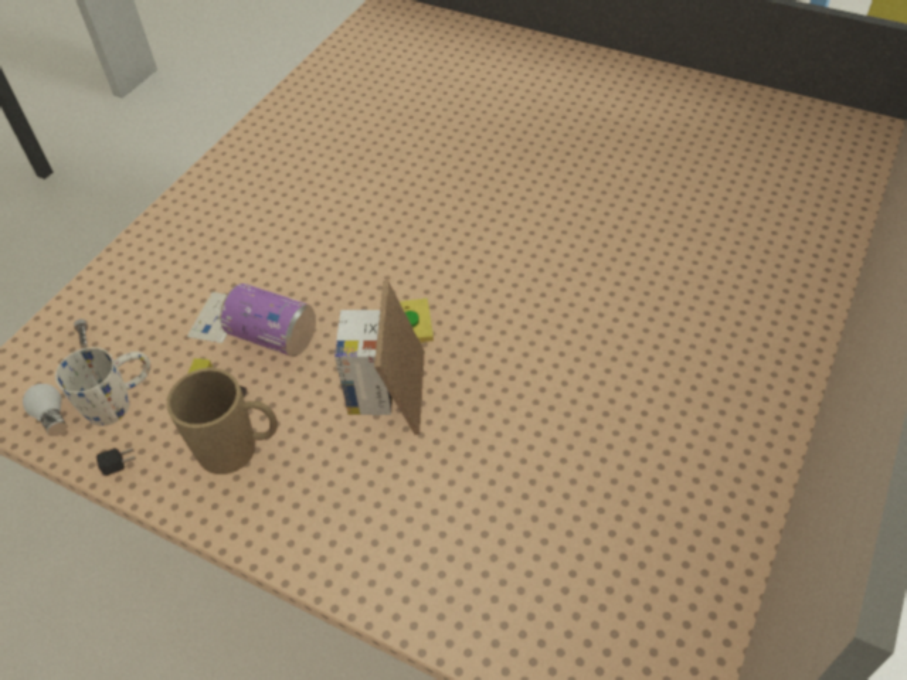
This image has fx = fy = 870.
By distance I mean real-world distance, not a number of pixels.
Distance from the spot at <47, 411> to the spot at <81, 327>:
158 millimeters
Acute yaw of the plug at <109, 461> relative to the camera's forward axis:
69°
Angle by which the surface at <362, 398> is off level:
90°
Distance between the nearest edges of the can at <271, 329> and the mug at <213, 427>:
104 millimeters
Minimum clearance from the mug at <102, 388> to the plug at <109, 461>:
51 millimeters
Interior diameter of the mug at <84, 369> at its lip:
68 millimeters
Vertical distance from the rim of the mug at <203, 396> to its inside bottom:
112 millimeters
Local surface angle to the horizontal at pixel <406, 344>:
76°
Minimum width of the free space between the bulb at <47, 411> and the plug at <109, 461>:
66 millimeters
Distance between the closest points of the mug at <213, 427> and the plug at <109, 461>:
71 millimeters
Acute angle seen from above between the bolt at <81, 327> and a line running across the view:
69°
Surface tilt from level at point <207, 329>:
0°
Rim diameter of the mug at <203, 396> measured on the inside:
77 millimeters
